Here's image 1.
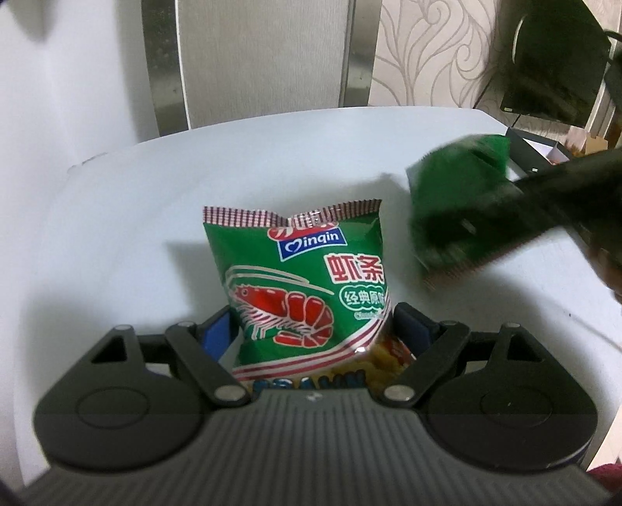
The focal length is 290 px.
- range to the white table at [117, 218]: 9in
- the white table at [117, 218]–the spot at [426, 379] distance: 11in
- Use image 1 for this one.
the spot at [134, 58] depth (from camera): 12in
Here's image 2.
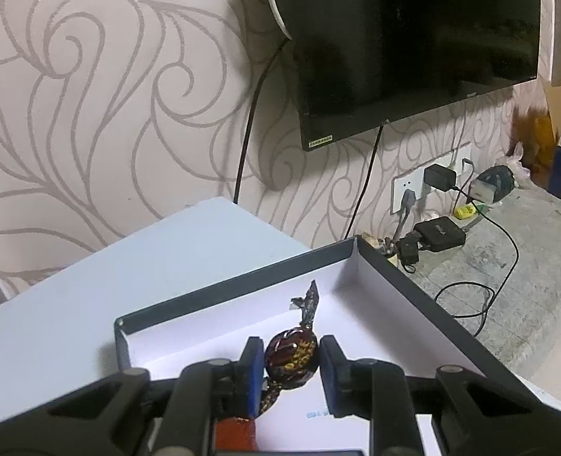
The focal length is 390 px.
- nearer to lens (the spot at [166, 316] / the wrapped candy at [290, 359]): the wrapped candy at [290, 359]
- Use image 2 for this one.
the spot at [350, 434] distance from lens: 7in
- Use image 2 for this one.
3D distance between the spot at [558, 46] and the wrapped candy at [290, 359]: 66in
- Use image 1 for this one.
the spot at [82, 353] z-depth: 5in
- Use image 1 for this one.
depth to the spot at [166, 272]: 7in
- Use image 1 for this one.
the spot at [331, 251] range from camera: 5in
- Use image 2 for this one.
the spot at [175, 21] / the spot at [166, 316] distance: 15in
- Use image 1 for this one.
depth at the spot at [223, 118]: 17in
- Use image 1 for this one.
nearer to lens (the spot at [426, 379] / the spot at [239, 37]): the spot at [426, 379]
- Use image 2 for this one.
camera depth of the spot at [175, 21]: 17in
